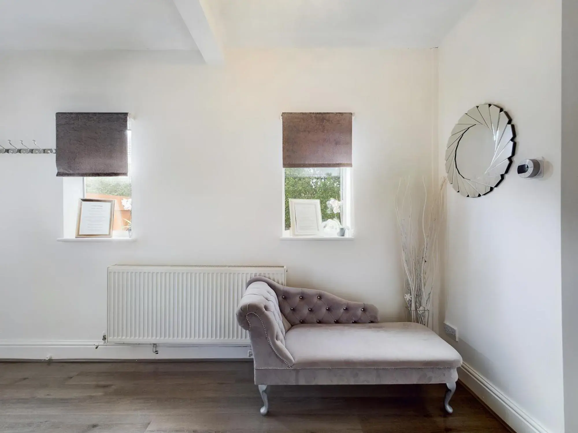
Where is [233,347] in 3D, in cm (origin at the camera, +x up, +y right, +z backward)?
(-112, -47, -248)

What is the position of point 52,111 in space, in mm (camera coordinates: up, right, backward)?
(902, -2027, -2482)

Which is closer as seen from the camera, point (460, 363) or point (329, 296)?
point (460, 363)

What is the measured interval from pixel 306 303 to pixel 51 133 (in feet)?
8.52

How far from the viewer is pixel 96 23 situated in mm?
2127

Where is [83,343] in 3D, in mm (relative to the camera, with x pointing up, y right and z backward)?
(-1090, -1755, -2479)

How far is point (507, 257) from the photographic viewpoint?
173 centimetres

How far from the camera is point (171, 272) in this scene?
2365 millimetres

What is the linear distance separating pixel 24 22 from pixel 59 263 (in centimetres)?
186

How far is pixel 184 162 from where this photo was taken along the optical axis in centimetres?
249

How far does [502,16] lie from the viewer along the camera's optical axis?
5.74 feet

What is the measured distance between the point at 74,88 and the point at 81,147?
0.52 metres

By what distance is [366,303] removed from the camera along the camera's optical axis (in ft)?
7.80

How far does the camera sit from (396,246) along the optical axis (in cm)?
249

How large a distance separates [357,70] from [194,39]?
1.33m

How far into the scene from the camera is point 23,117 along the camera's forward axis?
2.48 m

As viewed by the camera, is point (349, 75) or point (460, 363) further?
point (349, 75)

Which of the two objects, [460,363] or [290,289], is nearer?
[460,363]

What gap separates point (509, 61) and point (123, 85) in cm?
283

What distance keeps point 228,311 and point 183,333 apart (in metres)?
0.41

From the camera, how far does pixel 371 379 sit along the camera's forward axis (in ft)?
5.77
